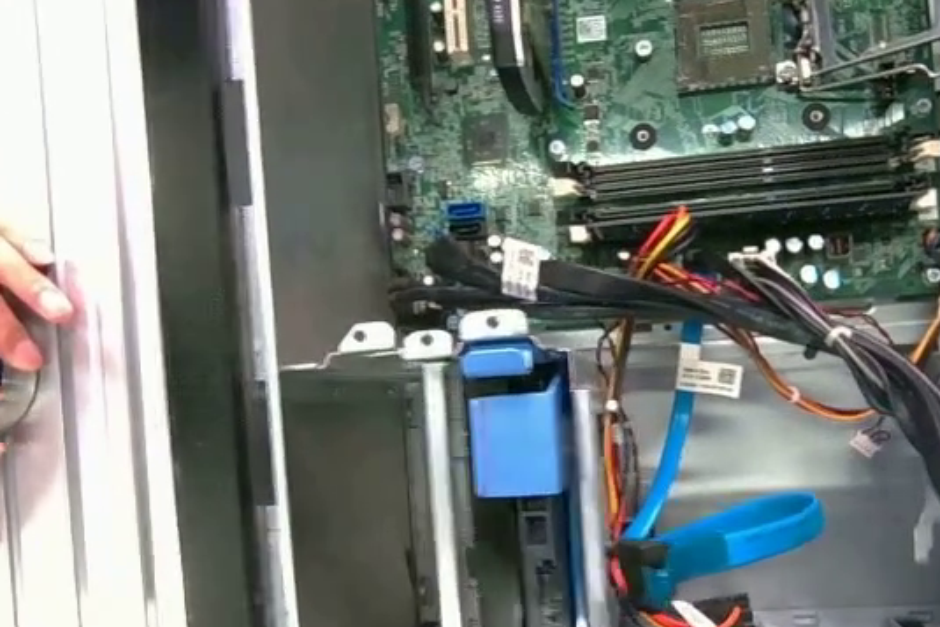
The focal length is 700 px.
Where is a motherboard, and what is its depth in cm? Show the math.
Position in the image: (559, 111)
Opposite edges: (387, 140), (932, 140)
Apparent span = 932 - 387 = 545 px
Physical span ≈ 23.7 cm
Distance from the camera = focal length × physical span / apparent span = 700 × 23.7 / 545 = 30.4 cm
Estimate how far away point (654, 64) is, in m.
0.31
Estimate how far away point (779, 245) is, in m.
0.29
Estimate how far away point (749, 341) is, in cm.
27.6
